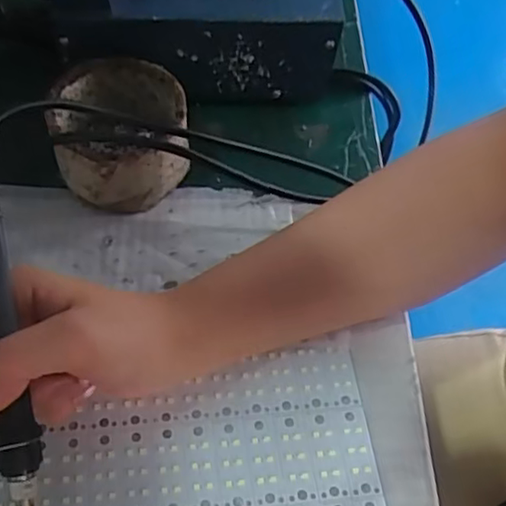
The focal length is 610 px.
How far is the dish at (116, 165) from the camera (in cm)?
37.7
